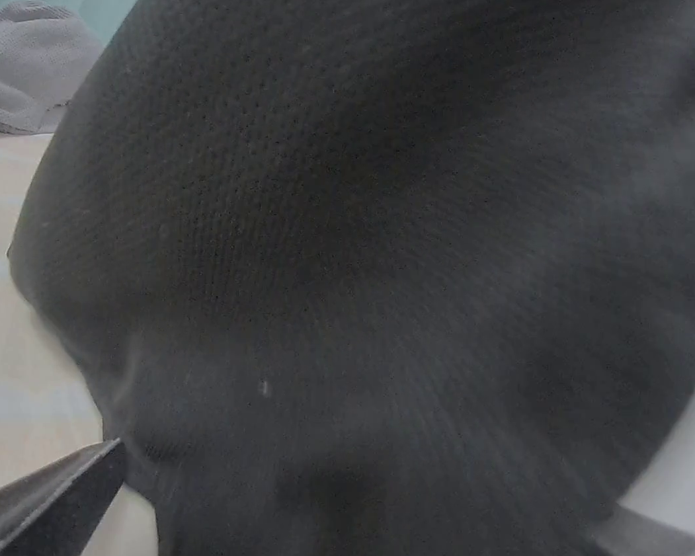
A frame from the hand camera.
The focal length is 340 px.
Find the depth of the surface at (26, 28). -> 0.180 metres
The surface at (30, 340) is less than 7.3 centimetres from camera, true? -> no
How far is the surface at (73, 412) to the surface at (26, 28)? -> 0.348 metres
